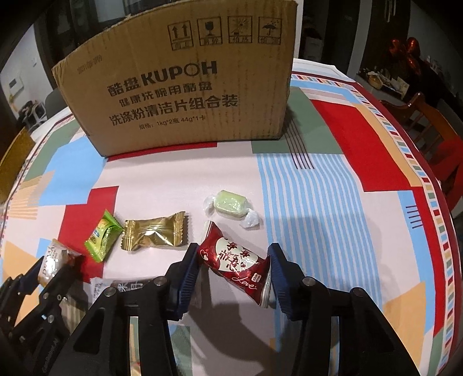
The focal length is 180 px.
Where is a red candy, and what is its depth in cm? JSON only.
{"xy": [233, 261], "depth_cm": 9.6}
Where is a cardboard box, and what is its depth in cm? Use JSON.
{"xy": [188, 71], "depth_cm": 11.2}
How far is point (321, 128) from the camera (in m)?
0.201
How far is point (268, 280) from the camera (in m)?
0.096
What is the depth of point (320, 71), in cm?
34.8
